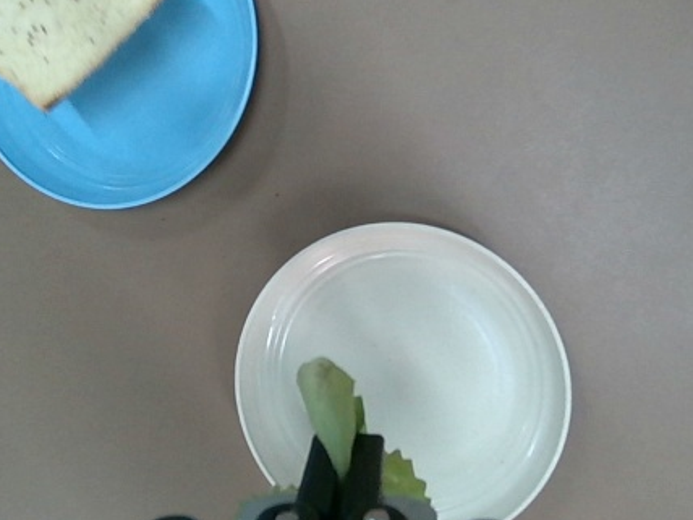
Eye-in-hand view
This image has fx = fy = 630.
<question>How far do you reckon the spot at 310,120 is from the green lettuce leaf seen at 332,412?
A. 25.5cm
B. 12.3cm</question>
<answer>A</answer>
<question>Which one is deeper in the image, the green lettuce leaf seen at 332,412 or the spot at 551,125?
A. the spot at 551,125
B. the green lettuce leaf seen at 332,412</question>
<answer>A</answer>
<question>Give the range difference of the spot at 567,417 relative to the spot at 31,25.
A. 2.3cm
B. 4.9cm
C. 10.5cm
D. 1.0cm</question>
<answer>B</answer>
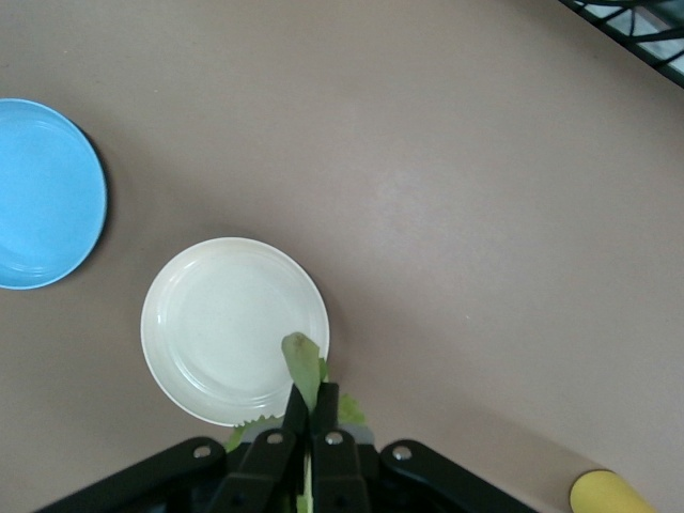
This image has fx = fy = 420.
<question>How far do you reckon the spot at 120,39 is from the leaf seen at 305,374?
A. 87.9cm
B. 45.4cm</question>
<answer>B</answer>
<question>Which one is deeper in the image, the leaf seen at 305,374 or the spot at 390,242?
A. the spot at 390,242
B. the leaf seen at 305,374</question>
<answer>A</answer>
